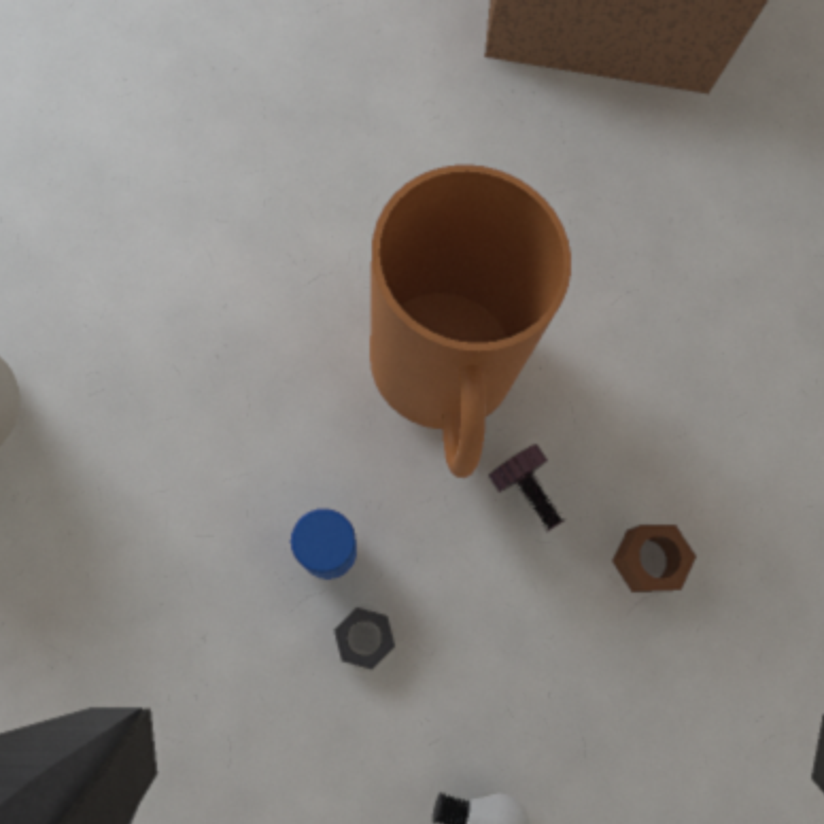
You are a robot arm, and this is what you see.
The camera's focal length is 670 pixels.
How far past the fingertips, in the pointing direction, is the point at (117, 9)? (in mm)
340 millimetres.
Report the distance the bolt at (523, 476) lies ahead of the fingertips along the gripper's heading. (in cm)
23 centimetres.
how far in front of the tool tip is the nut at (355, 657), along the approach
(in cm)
19 centimetres.
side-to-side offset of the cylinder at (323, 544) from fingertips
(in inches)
2 inches left.
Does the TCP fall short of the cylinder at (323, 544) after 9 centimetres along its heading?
Yes.
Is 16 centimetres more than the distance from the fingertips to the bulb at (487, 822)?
No.
